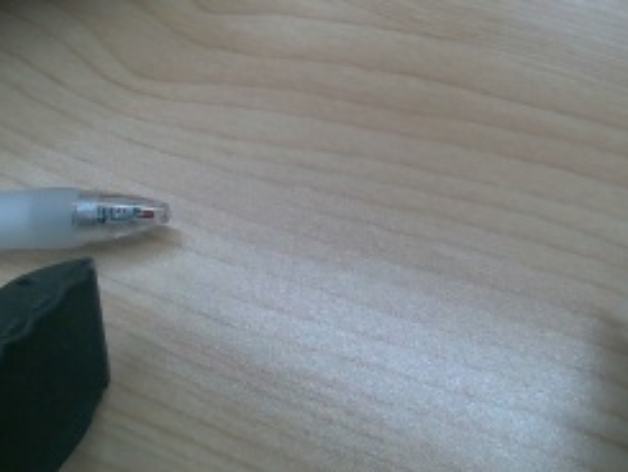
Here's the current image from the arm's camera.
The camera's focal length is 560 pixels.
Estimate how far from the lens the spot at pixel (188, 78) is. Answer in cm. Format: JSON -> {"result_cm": 12.8}
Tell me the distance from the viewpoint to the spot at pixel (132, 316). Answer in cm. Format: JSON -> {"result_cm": 10.2}
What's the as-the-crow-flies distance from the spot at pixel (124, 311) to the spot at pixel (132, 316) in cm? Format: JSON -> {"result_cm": 0.2}
